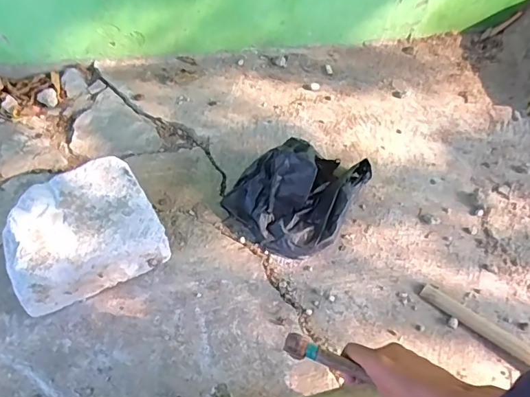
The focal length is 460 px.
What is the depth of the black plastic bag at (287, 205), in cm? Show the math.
Opposite edges: (313, 146), (257, 243)
True size ~ 18.9 cm
Size in pixels = sqrt((313 - 257)**2 + (243 - 146)**2) = 112 px
Distance = focal length * true size / size in pixels = 460 * 18.9 / 112 = 77.6 cm
